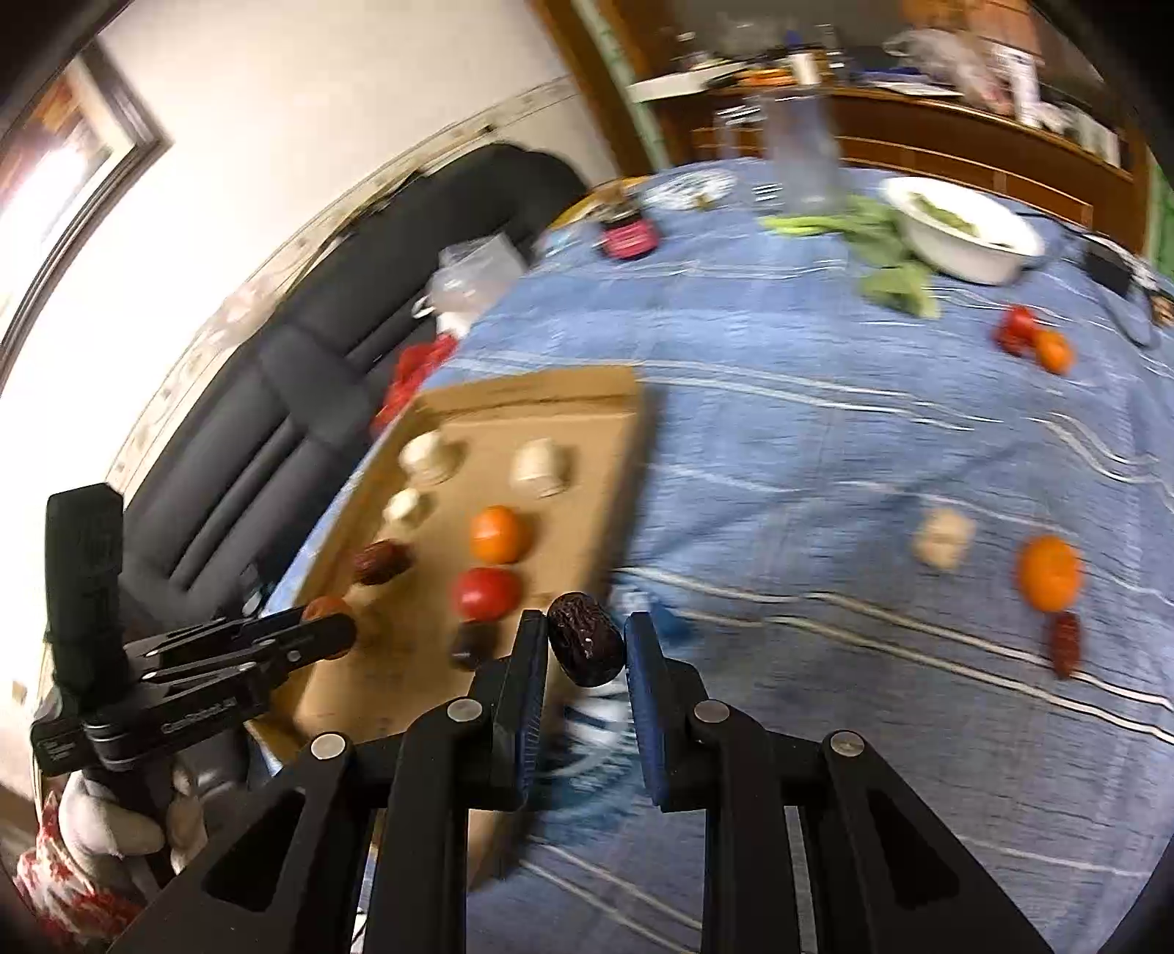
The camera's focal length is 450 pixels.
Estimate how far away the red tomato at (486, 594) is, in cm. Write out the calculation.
Real size ≈ 3.7 cm
Edge pixels: (453, 594), (521, 594)
Size in pixels = 521 - 453 = 68 px
Depth = focal length * real size / size in pixels = 450 * 3.7 / 68 = 24.5 cm
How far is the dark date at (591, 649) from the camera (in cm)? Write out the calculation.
Real size ≈ 2.7 cm
Edge pixels: (557, 598), (611, 680)
Size in pixels = sqrt((611 - 557)^2 + (680 - 598)^2) = 98 px
Depth = focal length * real size / size in pixels = 450 * 2.7 / 98 = 12.4 cm
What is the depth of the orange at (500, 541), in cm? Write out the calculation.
Real size ≈ 3.2 cm
Edge pixels: (500, 505), (500, 563)
Size in pixels = 563 - 505 = 58 px
Depth = focal length * real size / size in pixels = 450 * 3.2 / 58 = 24.8 cm
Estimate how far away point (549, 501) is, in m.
0.279
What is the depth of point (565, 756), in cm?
19.1
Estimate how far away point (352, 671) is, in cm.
26.0
